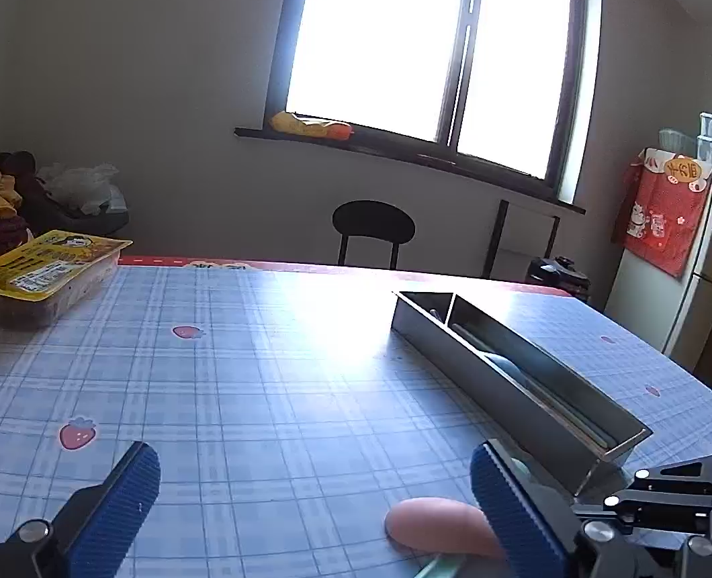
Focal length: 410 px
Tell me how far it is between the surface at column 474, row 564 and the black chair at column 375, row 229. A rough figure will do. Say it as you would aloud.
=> Forty-three inches.
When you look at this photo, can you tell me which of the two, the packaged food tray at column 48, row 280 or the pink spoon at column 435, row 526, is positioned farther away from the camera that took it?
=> The packaged food tray.
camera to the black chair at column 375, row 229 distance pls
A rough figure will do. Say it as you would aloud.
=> Forty-eight inches.
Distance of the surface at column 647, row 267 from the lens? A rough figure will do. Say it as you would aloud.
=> Sixty-four inches.
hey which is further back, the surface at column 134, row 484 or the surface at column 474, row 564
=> The surface at column 474, row 564.
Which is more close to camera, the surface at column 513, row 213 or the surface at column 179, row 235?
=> The surface at column 179, row 235.
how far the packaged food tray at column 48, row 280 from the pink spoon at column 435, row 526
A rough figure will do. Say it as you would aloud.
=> Fourteen inches.
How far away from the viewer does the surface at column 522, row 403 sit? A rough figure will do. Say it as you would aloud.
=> Eleven inches.
